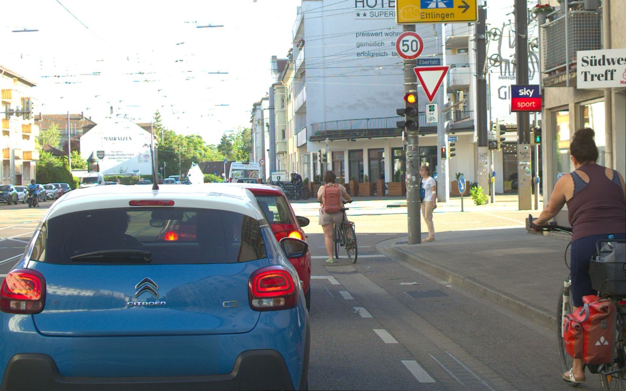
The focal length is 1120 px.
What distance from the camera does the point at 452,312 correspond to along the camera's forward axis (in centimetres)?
1257

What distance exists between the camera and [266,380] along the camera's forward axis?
557 centimetres

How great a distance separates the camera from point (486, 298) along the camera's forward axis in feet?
45.8

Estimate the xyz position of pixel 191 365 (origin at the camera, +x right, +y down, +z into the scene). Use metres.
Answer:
(-0.59, 0.86, 5.54)

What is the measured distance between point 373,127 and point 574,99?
52446 mm

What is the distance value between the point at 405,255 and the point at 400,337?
10511 mm

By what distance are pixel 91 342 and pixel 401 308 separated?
8.20 meters

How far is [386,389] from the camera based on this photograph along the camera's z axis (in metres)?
8.12

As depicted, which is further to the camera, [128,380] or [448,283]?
[448,283]

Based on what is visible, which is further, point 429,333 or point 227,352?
point 429,333

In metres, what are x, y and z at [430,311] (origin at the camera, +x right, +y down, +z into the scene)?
(1.37, 1.37, 12.77)

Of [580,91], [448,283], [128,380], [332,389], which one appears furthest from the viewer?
[580,91]

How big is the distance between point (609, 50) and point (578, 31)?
158 cm

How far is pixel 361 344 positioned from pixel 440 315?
7.33 ft

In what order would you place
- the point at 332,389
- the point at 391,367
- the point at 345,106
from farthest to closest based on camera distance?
the point at 345,106, the point at 391,367, the point at 332,389

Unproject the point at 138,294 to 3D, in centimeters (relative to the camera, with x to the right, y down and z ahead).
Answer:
(-86, 51, 560)

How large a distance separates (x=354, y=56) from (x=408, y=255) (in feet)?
176

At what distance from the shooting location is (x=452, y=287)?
15.4 metres

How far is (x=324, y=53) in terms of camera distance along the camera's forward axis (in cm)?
7402

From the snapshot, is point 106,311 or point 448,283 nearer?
point 106,311

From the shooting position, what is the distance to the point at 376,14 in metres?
73.9

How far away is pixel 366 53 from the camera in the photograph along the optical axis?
73949 mm

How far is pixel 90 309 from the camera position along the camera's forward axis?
18.3 feet
